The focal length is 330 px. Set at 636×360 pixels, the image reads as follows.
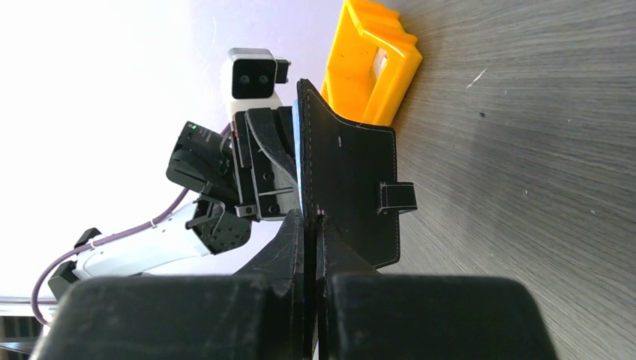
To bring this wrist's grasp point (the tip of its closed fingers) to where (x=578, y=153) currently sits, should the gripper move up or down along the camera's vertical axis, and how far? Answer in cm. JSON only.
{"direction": "up", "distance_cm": 3.2}

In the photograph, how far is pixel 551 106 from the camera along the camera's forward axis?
0.200m

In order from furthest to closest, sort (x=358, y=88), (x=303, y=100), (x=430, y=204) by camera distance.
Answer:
(x=358, y=88)
(x=430, y=204)
(x=303, y=100)

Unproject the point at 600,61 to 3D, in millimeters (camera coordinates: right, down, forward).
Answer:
(152, -65, 174)

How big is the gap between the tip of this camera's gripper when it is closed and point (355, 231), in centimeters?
3.0

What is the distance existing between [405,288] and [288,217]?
0.314 ft

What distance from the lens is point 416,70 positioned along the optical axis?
0.386m

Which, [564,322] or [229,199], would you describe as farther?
[229,199]

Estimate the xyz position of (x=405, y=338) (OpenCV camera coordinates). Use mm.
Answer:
(8, 15, 30)

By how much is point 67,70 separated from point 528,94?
80.5cm

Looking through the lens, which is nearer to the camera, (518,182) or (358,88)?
(518,182)

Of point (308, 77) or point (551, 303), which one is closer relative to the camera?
point (551, 303)

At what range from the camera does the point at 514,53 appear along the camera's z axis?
0.235 meters

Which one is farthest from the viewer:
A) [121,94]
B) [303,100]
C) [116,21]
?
[121,94]

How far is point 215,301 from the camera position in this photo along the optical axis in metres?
0.032

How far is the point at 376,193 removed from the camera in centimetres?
18.6

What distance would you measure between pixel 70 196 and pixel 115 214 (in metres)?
0.101

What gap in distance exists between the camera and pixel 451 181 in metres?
0.295

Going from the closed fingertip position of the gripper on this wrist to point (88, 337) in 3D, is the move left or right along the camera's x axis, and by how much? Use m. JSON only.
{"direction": "left", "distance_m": 0.019}

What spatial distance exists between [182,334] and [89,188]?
88.3 centimetres

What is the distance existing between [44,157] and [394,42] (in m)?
0.780

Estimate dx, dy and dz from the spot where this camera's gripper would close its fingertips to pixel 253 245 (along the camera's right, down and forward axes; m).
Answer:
(-0.172, 0.154, 0.712)

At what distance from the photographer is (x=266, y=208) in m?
0.284

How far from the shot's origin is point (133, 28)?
0.646m

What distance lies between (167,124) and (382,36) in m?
0.549

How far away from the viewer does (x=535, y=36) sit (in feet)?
0.716

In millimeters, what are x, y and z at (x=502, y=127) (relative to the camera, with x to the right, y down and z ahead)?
(136, -40, 240)
